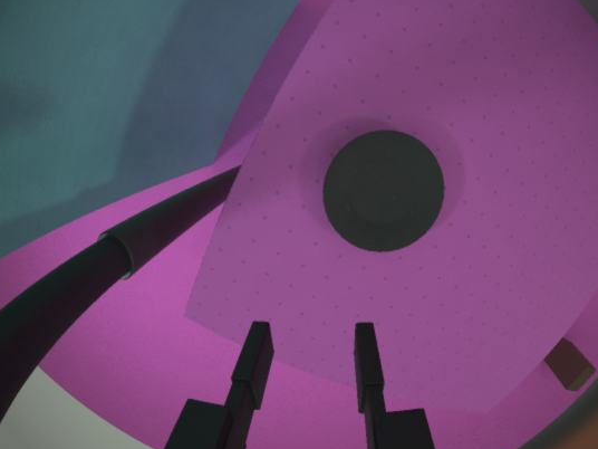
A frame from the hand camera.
How far does the camera sit from the plate @ (383, 191) in cm? Digits only.
=> 33.5
distance from camera to the point at (434, 258) in cm? Digits only.
=> 36.3
Kindly provide the distance between the point at (272, 159) and the plate @ (383, 191). In cm, please. Digits only.
=> 14.5
Looking from the camera, how much further away is the point at (122, 51) than the point at (406, 116) in cm? Digits only.
=> 6.2
